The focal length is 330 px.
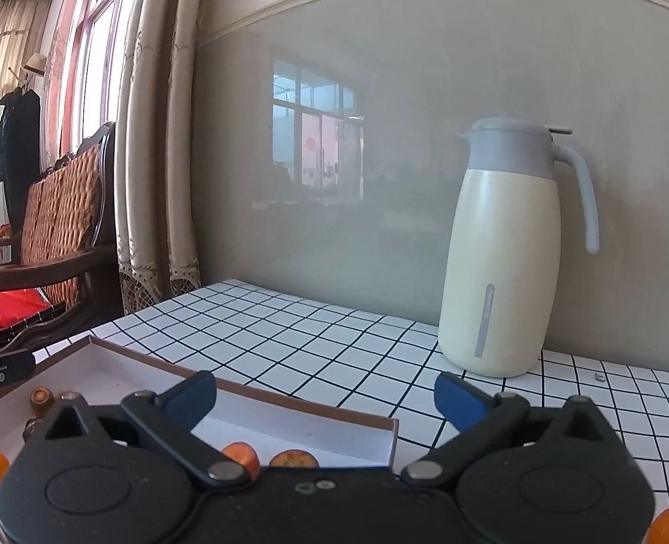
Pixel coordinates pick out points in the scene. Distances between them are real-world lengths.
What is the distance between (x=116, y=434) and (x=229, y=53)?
2.388 feet

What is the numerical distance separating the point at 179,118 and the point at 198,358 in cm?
48.1

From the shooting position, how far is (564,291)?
0.369 m

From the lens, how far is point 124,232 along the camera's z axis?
60.8 cm

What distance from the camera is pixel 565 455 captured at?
5.1cm

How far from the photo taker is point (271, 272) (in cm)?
61.7

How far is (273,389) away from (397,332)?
0.192m

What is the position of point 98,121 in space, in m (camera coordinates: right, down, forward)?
(-1.036, -0.696, 1.123)

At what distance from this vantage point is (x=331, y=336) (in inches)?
16.81

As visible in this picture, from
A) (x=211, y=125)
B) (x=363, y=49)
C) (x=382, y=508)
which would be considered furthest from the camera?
(x=211, y=125)

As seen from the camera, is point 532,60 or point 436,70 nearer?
point 532,60

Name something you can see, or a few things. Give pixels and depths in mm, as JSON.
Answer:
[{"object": "table", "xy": [312, 331], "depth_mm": 438}, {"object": "grey lid", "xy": [508, 149], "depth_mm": 283}]

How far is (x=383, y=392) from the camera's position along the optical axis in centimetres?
31.1

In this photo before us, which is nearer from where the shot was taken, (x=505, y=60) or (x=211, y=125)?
(x=505, y=60)

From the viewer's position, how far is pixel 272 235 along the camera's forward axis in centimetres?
60.0

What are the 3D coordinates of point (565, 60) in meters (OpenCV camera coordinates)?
(0.303, -0.285, 0.299)

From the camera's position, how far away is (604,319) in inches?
13.46

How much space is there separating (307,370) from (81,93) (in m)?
2.045
